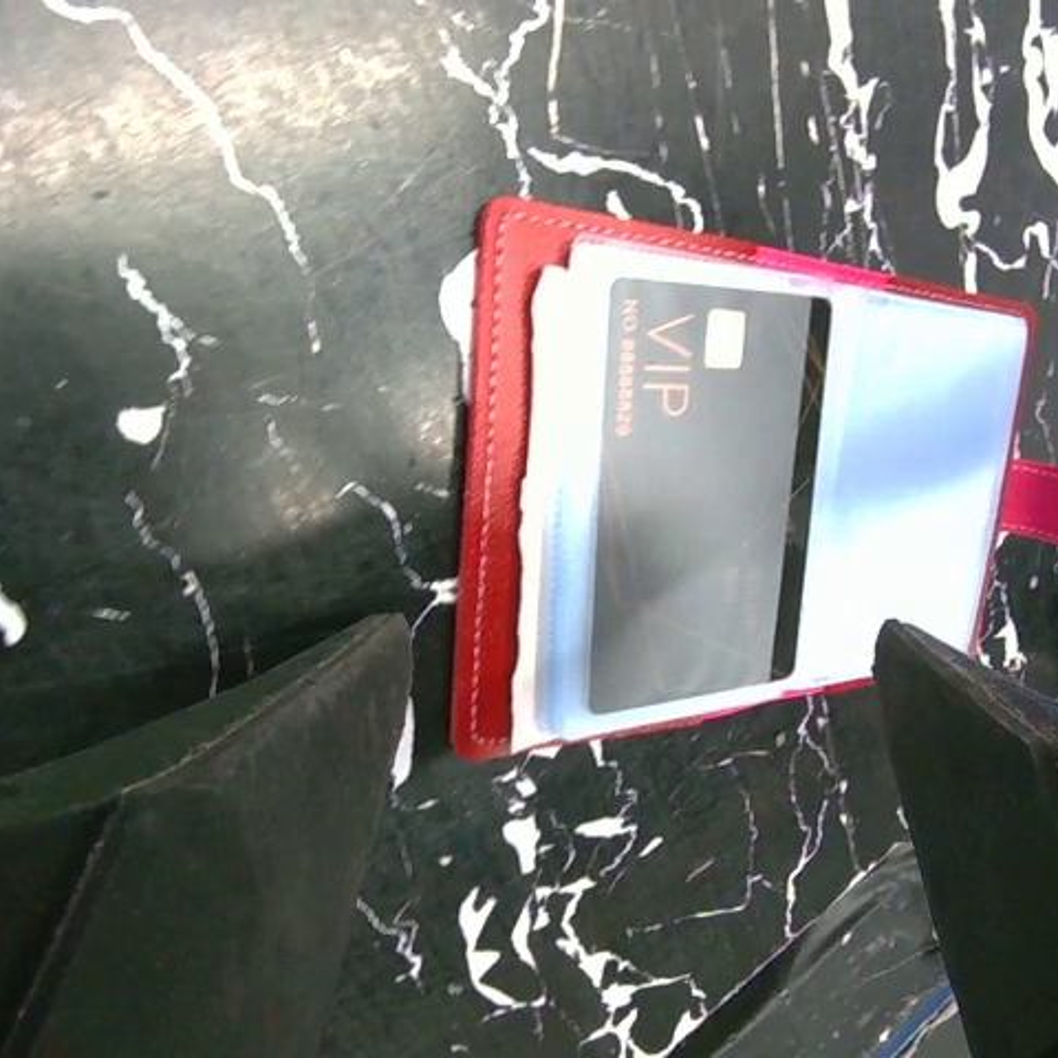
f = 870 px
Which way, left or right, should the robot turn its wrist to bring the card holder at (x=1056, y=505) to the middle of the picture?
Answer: right
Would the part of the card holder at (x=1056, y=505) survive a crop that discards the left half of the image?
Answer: yes
